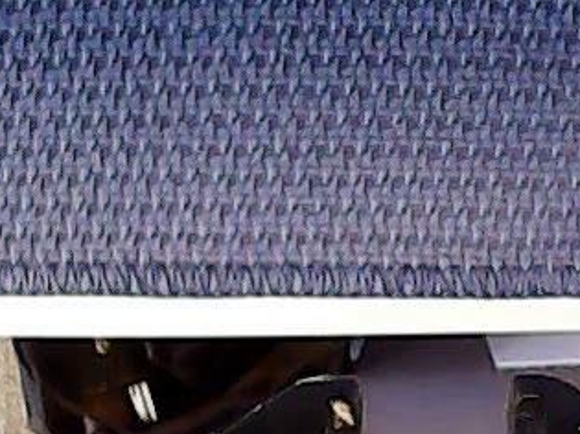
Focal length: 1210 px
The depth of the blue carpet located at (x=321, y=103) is 12.7 inches.
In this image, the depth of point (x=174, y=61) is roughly 12.8 inches.
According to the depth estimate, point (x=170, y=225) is 13.1 inches from the camera.
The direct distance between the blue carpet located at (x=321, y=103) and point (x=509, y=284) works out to 2.8 inches.
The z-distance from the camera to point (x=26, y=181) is 13.2 inches.
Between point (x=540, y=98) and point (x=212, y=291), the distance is 4.1 inches.
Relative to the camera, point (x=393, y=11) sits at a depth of 12.5 inches.
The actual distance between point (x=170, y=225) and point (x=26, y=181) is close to 1.6 inches.
